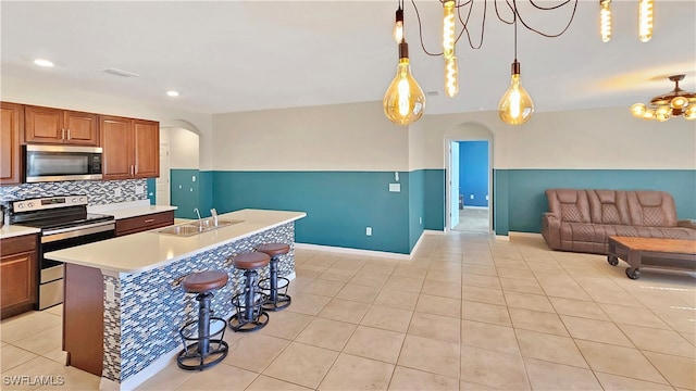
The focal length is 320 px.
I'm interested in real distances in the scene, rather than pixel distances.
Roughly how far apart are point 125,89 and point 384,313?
422 cm

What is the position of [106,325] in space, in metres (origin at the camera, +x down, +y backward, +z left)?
(0.87, -2.14, 1.62)

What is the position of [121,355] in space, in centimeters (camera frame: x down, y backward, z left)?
(104, -209, 148)

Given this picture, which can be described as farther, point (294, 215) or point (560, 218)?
point (560, 218)

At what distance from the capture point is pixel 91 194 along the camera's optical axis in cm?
427

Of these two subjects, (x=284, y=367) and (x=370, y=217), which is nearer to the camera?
(x=284, y=367)

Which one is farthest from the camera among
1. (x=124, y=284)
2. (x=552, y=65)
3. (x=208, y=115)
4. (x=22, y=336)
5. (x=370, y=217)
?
(x=208, y=115)

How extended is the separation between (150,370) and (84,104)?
3686 mm

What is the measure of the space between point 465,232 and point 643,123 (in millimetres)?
3589

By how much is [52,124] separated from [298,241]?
3.60 metres

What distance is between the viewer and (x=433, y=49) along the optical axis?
2.79m

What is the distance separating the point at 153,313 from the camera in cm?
230

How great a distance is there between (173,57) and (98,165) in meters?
2.03

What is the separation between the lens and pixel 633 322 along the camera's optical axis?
2990 mm

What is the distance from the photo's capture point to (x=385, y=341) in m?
2.71

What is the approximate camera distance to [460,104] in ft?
17.8

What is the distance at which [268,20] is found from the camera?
2.25 meters

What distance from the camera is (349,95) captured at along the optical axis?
15.0 ft

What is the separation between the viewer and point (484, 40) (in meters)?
2.64

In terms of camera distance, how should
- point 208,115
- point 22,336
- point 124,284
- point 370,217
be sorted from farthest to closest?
point 208,115
point 370,217
point 22,336
point 124,284

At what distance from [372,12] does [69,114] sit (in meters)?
3.77

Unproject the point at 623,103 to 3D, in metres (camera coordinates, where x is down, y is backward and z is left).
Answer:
(-1.55, -5.42, -4.65)
